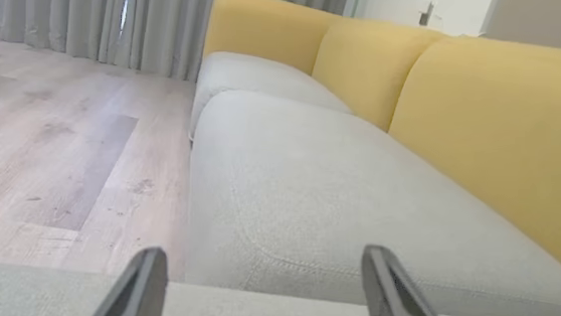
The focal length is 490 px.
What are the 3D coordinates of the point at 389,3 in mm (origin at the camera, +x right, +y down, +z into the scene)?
(590, -826, 2809)

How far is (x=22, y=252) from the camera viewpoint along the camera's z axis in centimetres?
101.5

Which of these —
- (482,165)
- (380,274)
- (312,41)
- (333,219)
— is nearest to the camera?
(380,274)

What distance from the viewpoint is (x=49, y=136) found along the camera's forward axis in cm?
176.9

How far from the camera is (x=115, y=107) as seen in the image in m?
2.393

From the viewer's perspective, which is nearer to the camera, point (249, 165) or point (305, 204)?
point (305, 204)

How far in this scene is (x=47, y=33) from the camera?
3.371 m

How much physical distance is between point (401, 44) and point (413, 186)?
0.995 m

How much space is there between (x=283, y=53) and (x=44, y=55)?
158.3 centimetres

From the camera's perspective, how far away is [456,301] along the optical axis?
61.1 centimetres

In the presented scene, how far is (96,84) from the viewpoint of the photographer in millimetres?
2766

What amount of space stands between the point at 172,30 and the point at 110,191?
7.518ft

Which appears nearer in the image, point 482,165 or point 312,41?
point 482,165

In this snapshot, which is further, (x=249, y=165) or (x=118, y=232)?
(x=118, y=232)

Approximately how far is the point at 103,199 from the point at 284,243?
0.917 metres

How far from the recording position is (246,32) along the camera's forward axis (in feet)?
8.996

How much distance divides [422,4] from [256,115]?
1503mm

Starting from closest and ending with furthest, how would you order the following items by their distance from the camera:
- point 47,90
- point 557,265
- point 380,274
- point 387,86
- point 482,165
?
point 380,274, point 557,265, point 482,165, point 387,86, point 47,90

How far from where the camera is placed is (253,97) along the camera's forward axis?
4.709ft

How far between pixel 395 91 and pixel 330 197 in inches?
42.37

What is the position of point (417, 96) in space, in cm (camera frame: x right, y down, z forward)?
(41.8, -18.4, 155.2)

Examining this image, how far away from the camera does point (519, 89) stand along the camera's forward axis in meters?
1.099

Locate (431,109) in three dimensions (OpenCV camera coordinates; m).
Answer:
(0.430, -0.134, 1.442)
